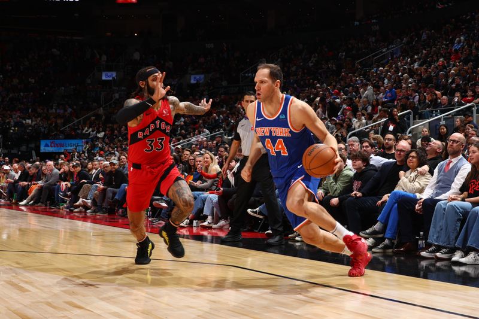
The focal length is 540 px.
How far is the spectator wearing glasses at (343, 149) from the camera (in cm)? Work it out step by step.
Edges: (343, 142), (344, 156)
Actual span ≈ 21.6 cm
Span in the image = √((344 − 343)² + (156 − 142)²) = 14 px
Depth = focal length × actual span / span in the image = 540 × 21.6 / 14 = 833.1 cm
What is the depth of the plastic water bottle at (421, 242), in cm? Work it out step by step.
Edges: (421, 232), (421, 250)
Actual span ≈ 23.2 cm
Span in the image = 250 − 232 = 18 px
Depth = focal length × actual span / span in the image = 540 × 23.2 / 18 = 696.0 cm
